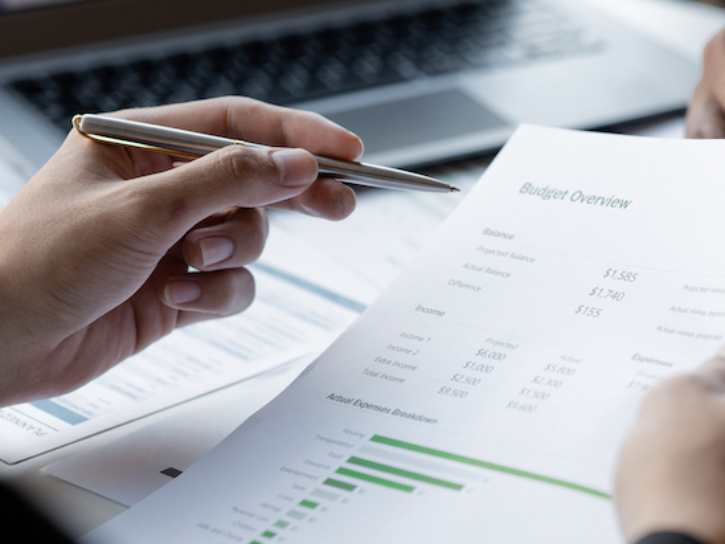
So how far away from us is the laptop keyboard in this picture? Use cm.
74.9
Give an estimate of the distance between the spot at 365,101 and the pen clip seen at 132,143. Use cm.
20.2
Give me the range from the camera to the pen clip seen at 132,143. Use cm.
51.6
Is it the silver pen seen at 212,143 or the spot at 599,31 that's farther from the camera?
spot at 599,31
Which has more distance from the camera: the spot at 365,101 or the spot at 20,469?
spot at 365,101
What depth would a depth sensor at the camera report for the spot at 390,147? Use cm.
66.9
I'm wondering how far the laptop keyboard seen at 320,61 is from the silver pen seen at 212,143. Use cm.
23.4
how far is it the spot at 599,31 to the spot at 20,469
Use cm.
39.8
